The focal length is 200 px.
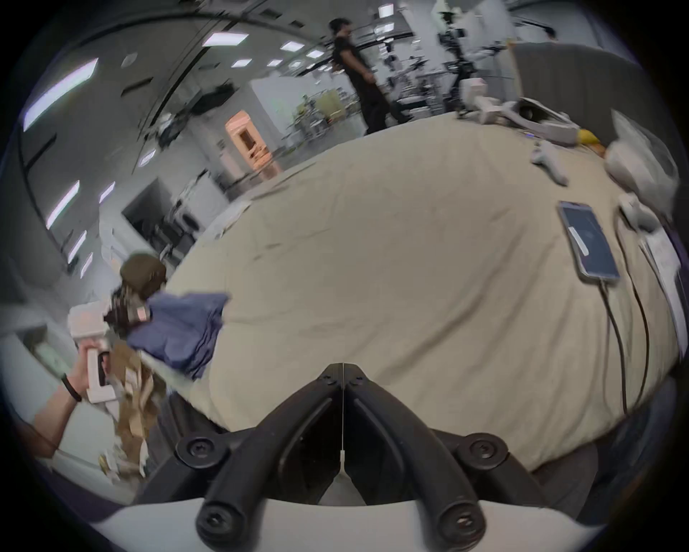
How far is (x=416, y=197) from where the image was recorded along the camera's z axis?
1.104ft

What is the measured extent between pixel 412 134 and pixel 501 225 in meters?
0.575

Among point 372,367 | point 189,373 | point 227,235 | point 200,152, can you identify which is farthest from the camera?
point 200,152

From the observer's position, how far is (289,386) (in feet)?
0.700

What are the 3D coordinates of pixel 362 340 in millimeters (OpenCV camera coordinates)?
(20, 70, 216)

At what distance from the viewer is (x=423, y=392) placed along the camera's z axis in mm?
156

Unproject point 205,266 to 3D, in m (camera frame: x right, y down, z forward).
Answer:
(-0.498, -0.036, 0.619)

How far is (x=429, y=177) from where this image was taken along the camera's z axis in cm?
36.2

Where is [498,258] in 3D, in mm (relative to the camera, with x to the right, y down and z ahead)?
(185, -22, 199)

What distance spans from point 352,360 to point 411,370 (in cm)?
6.4

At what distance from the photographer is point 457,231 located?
252 mm

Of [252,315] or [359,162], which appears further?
[359,162]

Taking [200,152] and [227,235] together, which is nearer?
[227,235]

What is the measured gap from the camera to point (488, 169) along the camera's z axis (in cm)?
30.5

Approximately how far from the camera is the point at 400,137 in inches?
24.19

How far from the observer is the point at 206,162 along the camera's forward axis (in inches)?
223.96

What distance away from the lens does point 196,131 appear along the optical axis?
483.2 cm

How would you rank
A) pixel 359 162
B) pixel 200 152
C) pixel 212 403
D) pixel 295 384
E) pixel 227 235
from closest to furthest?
1. pixel 295 384
2. pixel 212 403
3. pixel 359 162
4. pixel 227 235
5. pixel 200 152

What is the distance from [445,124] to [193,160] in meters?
8.323

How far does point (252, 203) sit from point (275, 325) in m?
0.771

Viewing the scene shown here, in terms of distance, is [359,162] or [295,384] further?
[359,162]

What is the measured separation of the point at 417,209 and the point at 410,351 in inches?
9.11

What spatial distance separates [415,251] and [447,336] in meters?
0.125
